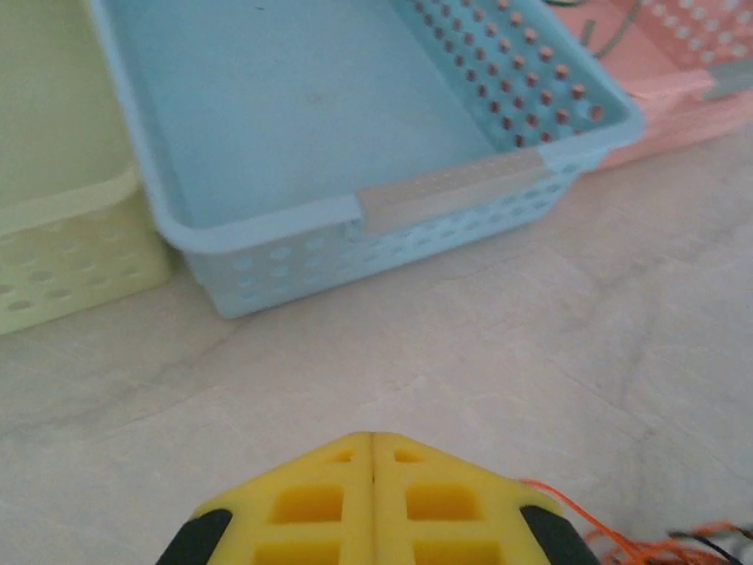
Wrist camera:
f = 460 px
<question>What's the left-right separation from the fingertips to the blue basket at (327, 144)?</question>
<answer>1.0 in left.</answer>
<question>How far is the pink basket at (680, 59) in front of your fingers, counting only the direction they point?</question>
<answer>Approx. 13.5 in.</answer>
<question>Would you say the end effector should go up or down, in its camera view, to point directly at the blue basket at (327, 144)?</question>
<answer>Up.</answer>
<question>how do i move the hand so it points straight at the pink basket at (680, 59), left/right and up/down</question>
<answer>9.9 in right, 2.9 in up.</answer>
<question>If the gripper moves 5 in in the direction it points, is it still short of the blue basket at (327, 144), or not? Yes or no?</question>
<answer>Yes.</answer>
